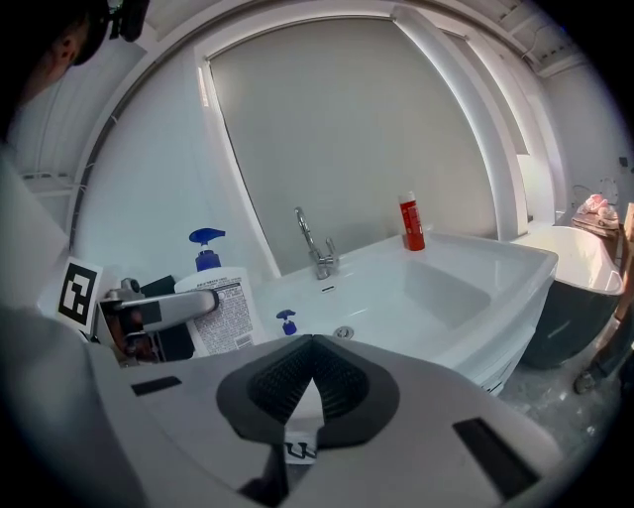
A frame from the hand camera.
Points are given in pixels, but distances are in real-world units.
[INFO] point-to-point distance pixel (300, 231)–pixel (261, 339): 59.1 cm
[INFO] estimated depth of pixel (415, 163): 62.2 cm
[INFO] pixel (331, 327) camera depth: 44.9 cm
